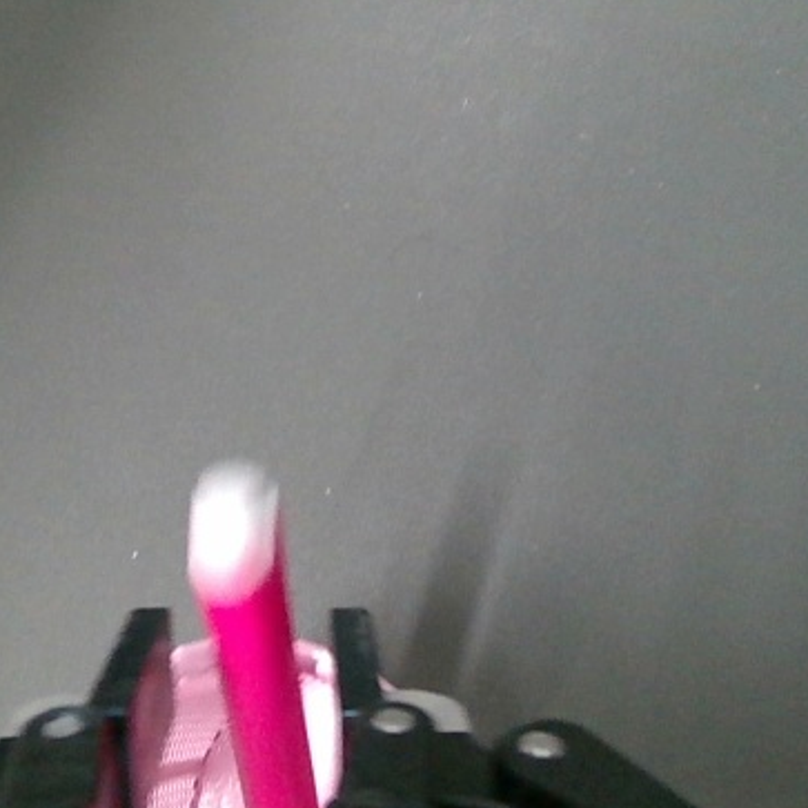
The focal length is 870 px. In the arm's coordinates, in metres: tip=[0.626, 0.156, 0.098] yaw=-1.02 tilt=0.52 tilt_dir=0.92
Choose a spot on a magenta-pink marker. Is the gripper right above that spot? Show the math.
Magenta-pink marker: pixel (254, 715)
Where the gripper would land: (337, 706)
Gap right in the image ≈ 0.011 m, after correcting for the viewing angle (in raw pixels, the point is left of the landing spot)
Gap up in the image ≈ -0.005 m
Image right, in the arm's axes = (cos(yaw), sin(yaw)) = (cos(-1.02), sin(-1.02)) = (0.523, -0.852)
Image up, in the arm's axes = (-sin(yaw), cos(yaw)) = (0.852, 0.523)
Move = gap right × image right + gap up × image up = 0.011 × (0.523, -0.852) + (-0.005) × (0.852, 0.523) = (0.001, -0.012) m
Target = tip + move = (0.626, 0.156) + (0.001, -0.012) = (0.627, 0.144) m
Length of the move = √(0.001² + (-0.012)²) = 0.012 m
Lined up (within 0.02 m)? 0.012 < 0.02, so yes
